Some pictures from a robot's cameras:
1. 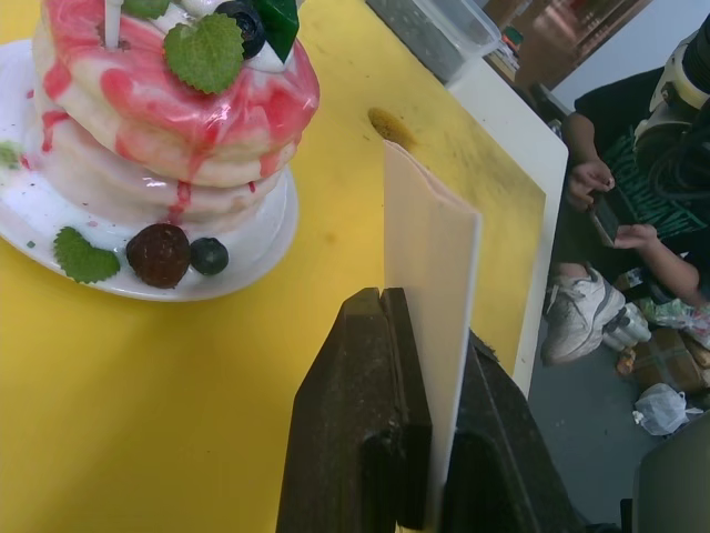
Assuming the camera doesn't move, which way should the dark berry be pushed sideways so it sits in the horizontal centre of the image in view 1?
Right.
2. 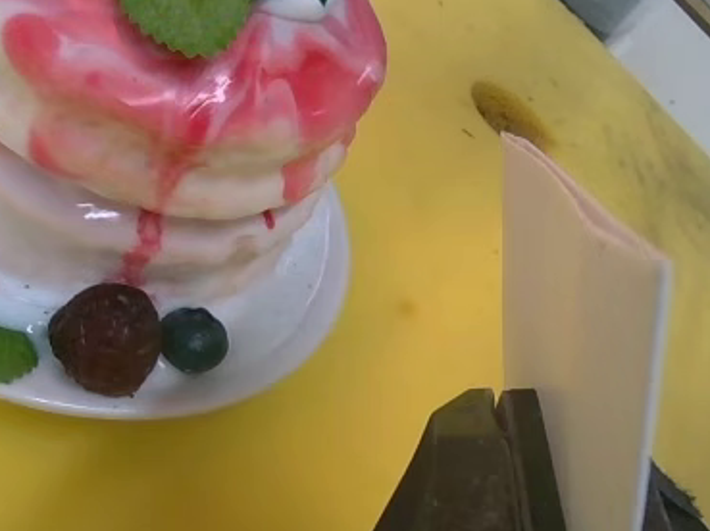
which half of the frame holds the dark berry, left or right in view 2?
Left.
